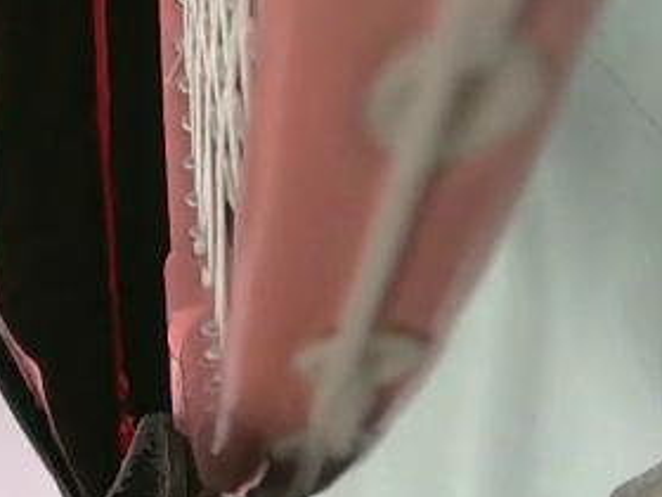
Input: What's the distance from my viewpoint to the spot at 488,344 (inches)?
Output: 8.9 in
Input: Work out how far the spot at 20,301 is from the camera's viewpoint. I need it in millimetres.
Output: 228 mm
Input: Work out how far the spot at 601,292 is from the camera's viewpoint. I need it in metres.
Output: 0.188 m
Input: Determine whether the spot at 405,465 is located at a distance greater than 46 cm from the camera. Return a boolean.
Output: false
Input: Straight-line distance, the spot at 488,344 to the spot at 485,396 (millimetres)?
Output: 15 mm
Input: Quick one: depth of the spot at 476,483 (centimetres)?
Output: 24.9 cm
